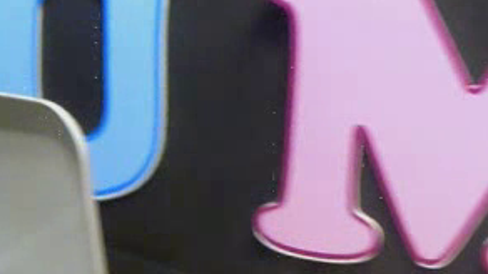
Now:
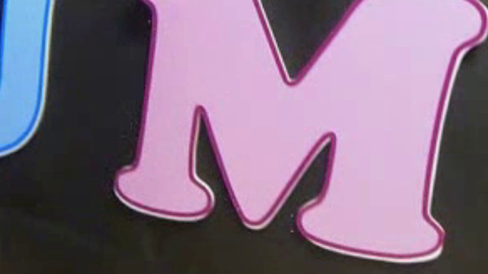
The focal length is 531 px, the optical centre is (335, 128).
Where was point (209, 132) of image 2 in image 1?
[373, 155]
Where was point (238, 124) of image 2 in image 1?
[408, 143]
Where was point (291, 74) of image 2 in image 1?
[472, 78]
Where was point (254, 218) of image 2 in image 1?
[432, 255]
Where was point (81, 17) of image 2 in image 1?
[200, 29]
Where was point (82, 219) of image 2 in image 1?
[220, 268]
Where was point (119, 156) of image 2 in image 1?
[260, 190]
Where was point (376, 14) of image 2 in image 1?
out of view
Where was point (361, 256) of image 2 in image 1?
out of view
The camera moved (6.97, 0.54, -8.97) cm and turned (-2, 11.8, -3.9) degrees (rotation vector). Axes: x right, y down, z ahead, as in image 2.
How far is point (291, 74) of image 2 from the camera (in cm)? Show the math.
Same point in image 1: (472, 78)
Lens distortion: too large to triangulate
Estimated depth ≈ 49.8 cm
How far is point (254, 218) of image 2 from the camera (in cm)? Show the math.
Same point in image 1: (432, 255)
Lens distortion: too large to triangulate
Estimated depth ≈ 53.1 cm
